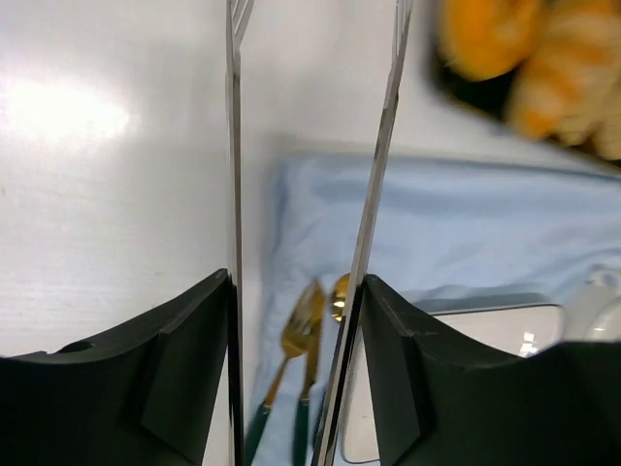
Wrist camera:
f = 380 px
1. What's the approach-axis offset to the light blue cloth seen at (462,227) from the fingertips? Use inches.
5.5
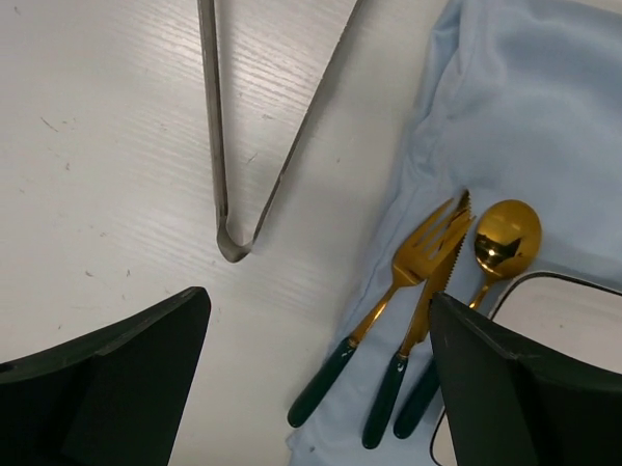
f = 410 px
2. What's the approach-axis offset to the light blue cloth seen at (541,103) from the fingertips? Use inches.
4.5
